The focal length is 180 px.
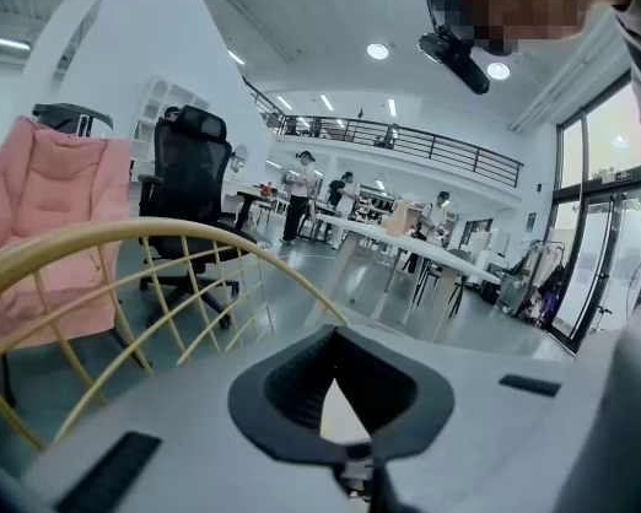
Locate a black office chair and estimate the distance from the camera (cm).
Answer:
[187, 171], 89.8 cm

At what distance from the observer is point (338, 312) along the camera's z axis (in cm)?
39.1

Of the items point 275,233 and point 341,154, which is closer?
point 275,233

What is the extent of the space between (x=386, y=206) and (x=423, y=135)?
2.49 meters

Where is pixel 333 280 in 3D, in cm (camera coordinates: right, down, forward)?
(4.5, 8.6, 65.3)

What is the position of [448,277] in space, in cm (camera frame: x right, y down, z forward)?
(38.0, 7.3, 47.9)

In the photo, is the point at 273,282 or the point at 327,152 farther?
the point at 327,152

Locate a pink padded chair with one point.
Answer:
(48, 221)

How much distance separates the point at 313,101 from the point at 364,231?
7.34 m

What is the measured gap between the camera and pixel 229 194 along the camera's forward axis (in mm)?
3160

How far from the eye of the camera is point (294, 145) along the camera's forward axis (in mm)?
5615

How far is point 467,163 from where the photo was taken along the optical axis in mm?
3821

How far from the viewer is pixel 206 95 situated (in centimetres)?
200.2

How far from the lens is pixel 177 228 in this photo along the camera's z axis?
0.378ft

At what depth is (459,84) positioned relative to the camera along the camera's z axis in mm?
3072

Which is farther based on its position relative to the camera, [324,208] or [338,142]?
[338,142]

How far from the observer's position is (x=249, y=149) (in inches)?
138.54

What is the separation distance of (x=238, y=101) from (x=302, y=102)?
4058 mm

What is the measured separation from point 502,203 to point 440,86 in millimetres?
3922
